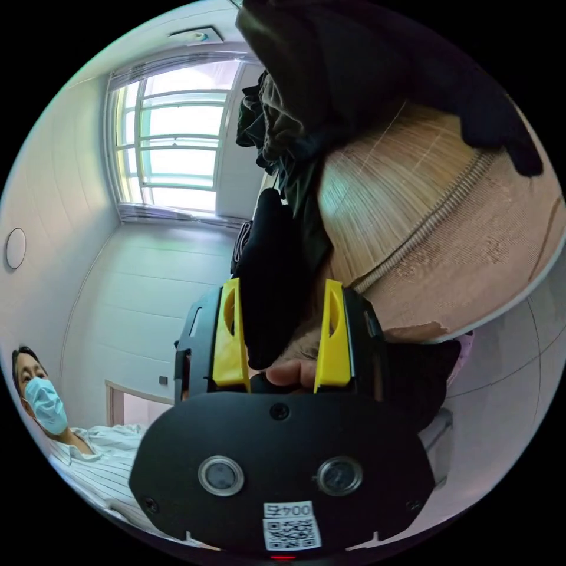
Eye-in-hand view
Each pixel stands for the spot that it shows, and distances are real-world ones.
1. how far is it the point at (168, 329) to the point at (355, 223)
289 cm
2. Is the point at (154, 224) nearer to the camera than the point at (168, 329), or the other way round?
the point at (168, 329)
3. So how far away from us is the point at (219, 215) in this picture?
323 cm
4. closer one? the point at (225, 179) / the point at (355, 223)
the point at (355, 223)
5. Where along the depth axis is the point at (223, 233), counting from the camera?
344 cm
